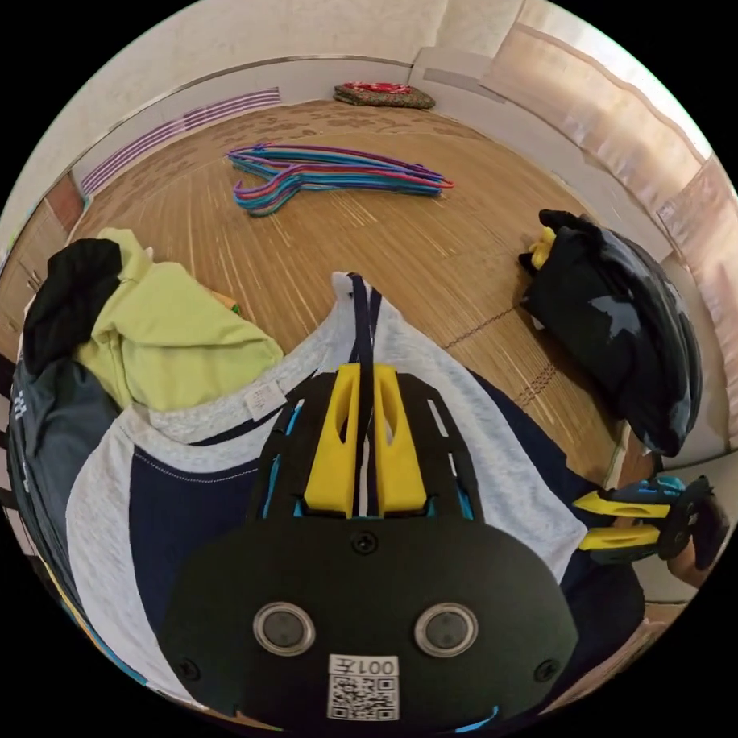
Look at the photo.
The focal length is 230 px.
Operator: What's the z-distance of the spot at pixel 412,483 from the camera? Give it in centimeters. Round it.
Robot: 7
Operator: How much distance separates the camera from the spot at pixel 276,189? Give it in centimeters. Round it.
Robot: 27
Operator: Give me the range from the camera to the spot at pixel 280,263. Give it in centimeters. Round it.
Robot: 25
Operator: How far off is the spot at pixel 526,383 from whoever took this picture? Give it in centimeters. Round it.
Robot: 22
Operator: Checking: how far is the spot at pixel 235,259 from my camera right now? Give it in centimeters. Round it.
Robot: 25
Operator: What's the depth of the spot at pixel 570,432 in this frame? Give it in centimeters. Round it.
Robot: 21
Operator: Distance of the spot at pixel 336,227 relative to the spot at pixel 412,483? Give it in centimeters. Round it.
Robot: 33
